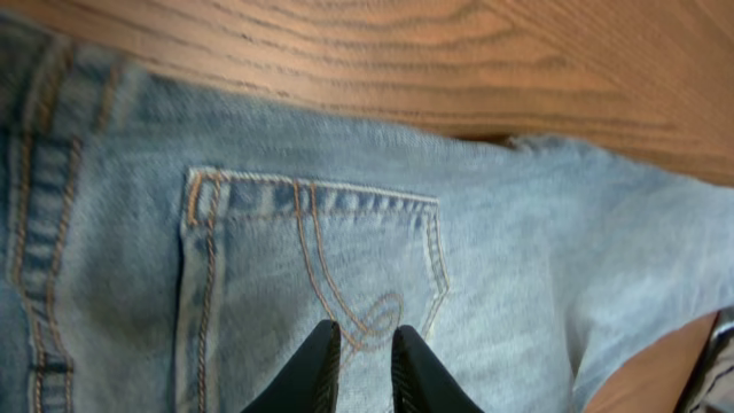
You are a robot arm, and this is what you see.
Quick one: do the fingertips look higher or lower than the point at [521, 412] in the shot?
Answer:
The fingertips are higher in the shot.
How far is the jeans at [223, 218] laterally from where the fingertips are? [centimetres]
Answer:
Something like 5.6 cm to the left.
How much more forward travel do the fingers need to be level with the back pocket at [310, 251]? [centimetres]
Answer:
7.0 cm.
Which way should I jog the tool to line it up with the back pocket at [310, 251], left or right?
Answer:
Should be left.
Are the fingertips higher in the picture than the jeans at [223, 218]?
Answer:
No.
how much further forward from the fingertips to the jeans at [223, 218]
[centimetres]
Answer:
Around 5.7 cm to go.
